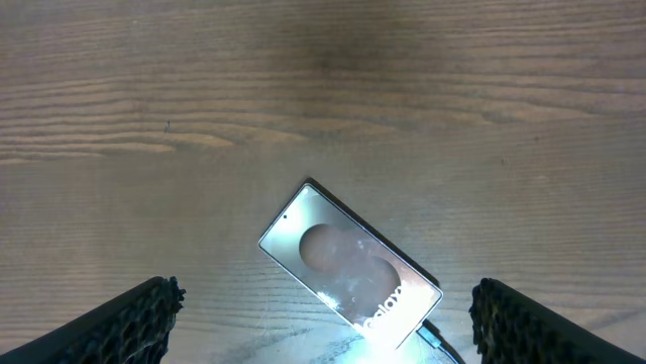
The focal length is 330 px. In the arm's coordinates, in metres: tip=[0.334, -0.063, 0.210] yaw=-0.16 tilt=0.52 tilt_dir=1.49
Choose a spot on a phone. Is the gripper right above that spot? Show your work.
Phone: pixel (328, 249)
Going straight down, the gripper lands at: (333, 234)
Error right in the image: about -0.005 m
Error up in the image: about -0.014 m
Image right, in the arm's axes = (cos(yaw), sin(yaw)) = (cos(-0.16), sin(-0.16)) = (0.987, -0.159)
Image up, in the arm's axes = (-sin(yaw), cos(yaw)) = (0.159, 0.987)
Move = error right * image right + error up * image up = -0.005 * (0.987, -0.159) + (-0.014) * (0.159, 0.987) = (-0.007, -0.013) m
Target = tip + move = (0.334, -0.063) + (-0.007, -0.013) = (0.327, -0.076) m
Length of the move = sqrt((-0.007)^2 + (-0.013)^2) = 0.015 m
Lined up (within 0.02 m)? 0.015 < 0.02, so yes
